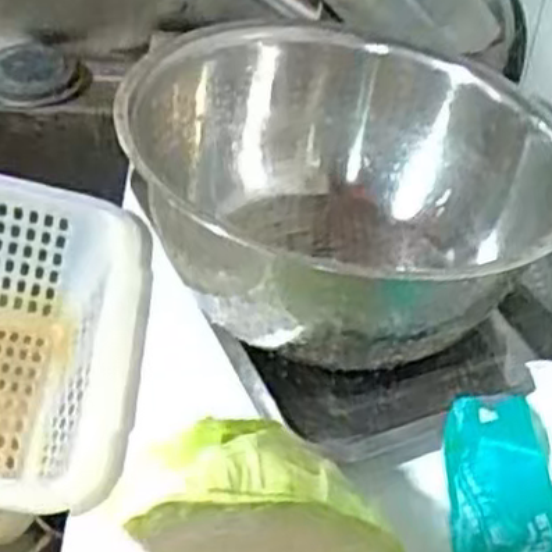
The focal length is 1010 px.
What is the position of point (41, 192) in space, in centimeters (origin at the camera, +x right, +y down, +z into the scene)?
(-15.9, -5.6, 69.6)

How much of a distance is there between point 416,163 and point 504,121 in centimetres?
9.1

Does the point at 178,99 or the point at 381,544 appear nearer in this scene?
the point at 381,544

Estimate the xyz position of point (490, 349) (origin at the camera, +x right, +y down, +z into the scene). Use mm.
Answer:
(135, 46, 629)

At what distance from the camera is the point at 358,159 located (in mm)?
701

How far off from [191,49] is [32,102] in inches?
10.40

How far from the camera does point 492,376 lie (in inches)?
24.65

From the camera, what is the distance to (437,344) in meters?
0.586

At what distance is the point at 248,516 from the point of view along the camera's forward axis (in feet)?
1.479

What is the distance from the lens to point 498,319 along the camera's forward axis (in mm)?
643

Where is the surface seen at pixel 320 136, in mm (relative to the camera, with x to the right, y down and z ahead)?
(31, -95, 699)

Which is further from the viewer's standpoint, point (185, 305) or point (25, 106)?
point (25, 106)

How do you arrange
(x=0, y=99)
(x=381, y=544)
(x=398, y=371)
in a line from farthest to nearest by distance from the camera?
(x=0, y=99) > (x=398, y=371) > (x=381, y=544)

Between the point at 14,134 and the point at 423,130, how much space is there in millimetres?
395

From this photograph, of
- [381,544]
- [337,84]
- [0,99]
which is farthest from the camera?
[0,99]

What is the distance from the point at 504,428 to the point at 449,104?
0.241m

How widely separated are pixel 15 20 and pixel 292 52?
0.361 m

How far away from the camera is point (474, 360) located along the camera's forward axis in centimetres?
62.3

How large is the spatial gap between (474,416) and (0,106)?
555 mm

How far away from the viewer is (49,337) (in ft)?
2.423

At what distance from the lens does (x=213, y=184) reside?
27.56 inches

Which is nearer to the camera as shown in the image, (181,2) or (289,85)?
(289,85)

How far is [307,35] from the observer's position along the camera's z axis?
690 mm
